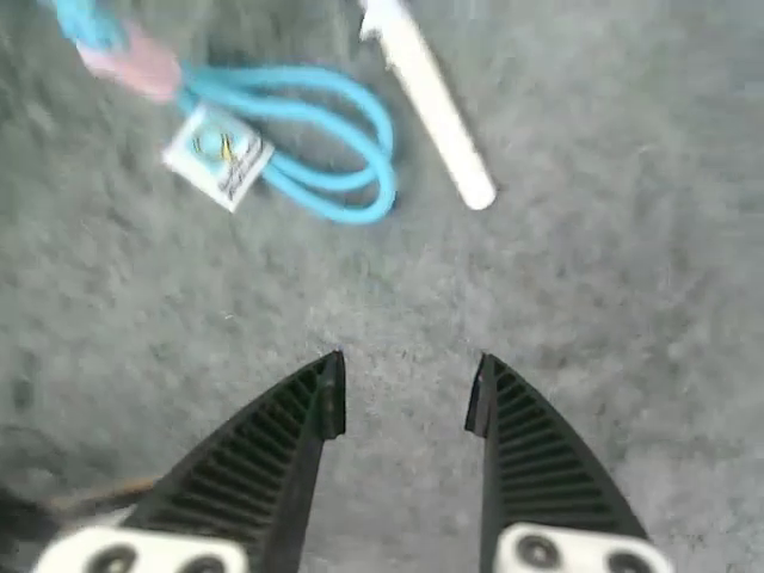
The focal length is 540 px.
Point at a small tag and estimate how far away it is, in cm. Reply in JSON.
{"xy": [216, 149], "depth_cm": 19.7}
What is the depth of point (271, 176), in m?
0.203
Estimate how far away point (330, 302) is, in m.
0.221
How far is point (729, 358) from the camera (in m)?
0.238
